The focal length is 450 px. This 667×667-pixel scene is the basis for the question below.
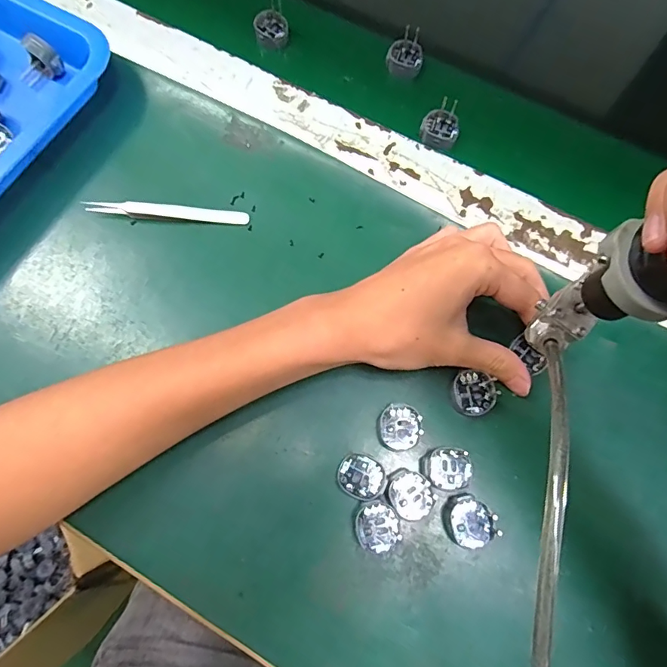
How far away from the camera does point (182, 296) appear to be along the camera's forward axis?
0.307 metres

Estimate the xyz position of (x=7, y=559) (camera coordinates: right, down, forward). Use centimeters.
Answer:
(-51.5, 35.8, 71.3)

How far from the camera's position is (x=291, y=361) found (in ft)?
0.781

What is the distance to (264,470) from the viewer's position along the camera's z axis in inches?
10.75

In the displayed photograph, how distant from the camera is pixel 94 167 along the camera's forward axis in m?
0.336

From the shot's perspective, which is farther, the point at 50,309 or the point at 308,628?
the point at 50,309

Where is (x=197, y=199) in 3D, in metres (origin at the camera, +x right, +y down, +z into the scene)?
(-0.099, -0.097, 0.327)

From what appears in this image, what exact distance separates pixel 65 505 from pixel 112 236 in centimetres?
17.7

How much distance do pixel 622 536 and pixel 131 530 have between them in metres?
0.285

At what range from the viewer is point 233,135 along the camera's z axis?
33.7 cm

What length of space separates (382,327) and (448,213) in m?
0.128

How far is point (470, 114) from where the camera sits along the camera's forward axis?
1.166ft

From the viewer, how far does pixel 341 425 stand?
0.922 ft

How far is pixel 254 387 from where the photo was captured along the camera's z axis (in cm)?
24.4

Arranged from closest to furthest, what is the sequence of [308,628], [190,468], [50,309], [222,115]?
[308,628] → [190,468] → [50,309] → [222,115]

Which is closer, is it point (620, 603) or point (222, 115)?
point (620, 603)

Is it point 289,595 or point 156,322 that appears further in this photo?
point 156,322

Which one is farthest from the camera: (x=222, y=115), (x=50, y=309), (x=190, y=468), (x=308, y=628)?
(x=222, y=115)

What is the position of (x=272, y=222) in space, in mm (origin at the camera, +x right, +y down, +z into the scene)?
(-43, -78, 319)

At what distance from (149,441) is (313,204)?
191 millimetres

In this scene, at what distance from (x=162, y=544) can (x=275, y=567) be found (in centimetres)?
6.8

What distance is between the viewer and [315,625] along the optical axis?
0.246 m

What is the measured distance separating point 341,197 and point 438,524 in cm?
22.5
